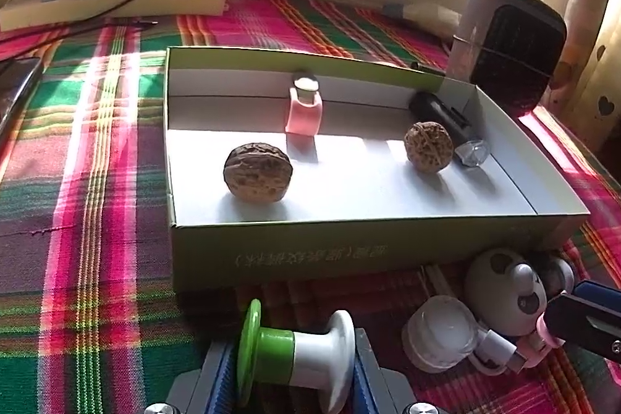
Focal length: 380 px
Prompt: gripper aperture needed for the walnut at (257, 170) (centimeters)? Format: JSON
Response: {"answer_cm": 2.9}

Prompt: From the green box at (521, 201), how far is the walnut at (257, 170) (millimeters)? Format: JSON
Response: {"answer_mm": 192}

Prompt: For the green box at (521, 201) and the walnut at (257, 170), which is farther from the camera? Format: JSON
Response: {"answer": "green box"}

